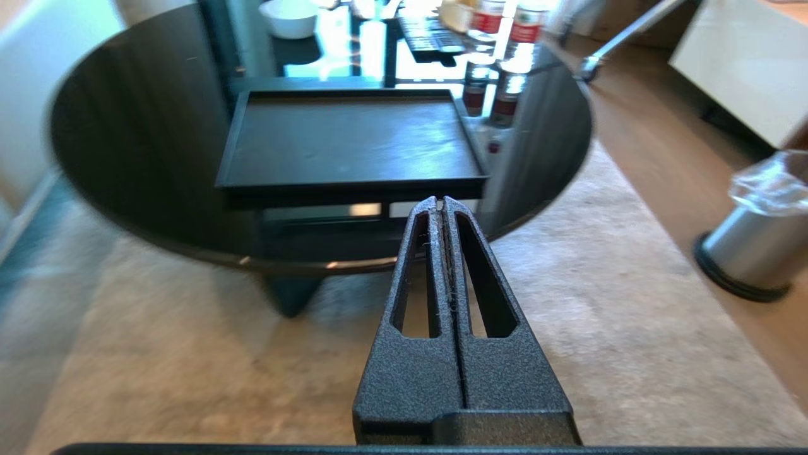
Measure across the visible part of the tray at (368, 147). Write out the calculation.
Actual size ≈ 36.5 cm
Opposite edges: (225, 150), (476, 146)
Size in pixels = √((476 - 225)² + (150 - 146)²) = 251 px
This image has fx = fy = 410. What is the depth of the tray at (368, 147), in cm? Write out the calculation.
Distance from the camera = focal length · actual size / size in pixels = 410 · 36.5 / 251 = 59.6 cm
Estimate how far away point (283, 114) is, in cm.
65.6
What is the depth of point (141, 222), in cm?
48.5
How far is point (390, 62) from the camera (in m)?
0.823
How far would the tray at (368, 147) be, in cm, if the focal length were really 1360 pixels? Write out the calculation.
Distance from the camera = focal length · actual size / size in pixels = 1360 · 36.5 / 251 = 197.8 cm
